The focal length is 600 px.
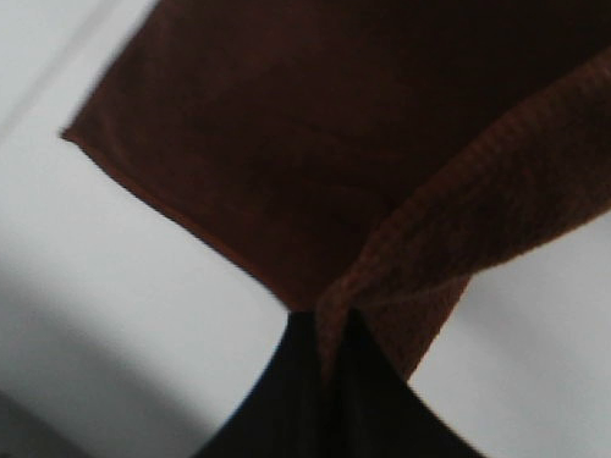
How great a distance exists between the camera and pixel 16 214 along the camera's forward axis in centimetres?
32.2

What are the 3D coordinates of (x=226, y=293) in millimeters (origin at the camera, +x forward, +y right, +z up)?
(285, -37, -30)

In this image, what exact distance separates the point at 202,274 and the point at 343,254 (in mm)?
71

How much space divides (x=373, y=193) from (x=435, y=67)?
0.059 meters

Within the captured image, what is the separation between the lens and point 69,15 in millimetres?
316

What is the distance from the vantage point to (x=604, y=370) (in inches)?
9.34

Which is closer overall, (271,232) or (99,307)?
(271,232)

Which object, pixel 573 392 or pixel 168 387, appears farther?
pixel 168 387

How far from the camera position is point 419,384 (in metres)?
0.258

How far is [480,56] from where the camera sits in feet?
0.804

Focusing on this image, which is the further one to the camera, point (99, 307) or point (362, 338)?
point (99, 307)

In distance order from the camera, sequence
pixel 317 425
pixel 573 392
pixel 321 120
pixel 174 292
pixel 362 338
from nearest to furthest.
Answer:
pixel 317 425 < pixel 362 338 < pixel 573 392 < pixel 321 120 < pixel 174 292

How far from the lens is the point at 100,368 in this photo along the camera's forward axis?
1.000 ft

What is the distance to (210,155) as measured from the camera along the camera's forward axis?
0.285 m

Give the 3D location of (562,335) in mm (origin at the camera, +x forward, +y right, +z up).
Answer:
(241, 102, -42)

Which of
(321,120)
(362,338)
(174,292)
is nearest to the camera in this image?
(362,338)

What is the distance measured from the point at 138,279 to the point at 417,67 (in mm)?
166

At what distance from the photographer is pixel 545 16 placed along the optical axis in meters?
0.237

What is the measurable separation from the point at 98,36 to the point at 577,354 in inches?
10.61

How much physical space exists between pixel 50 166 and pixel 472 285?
0.219 m

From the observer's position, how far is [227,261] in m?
0.286

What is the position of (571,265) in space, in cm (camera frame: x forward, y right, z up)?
(24.0, 10.6, -1.4)

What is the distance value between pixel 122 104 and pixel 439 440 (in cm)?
26.5
